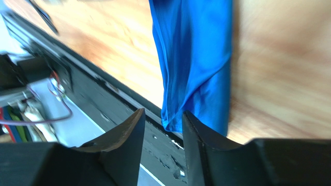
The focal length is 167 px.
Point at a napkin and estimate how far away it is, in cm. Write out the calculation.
Pixel: (194, 57)
Edges: (160, 68), (230, 68)
Span in pixels = 230 - 160 = 70 px
Actual span ≈ 7.0 cm
Depth = focal length * actual span / span in pixels = 167 * 7.0 / 70 = 16.7 cm
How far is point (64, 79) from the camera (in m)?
0.395
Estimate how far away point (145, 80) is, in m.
0.228
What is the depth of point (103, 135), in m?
0.086
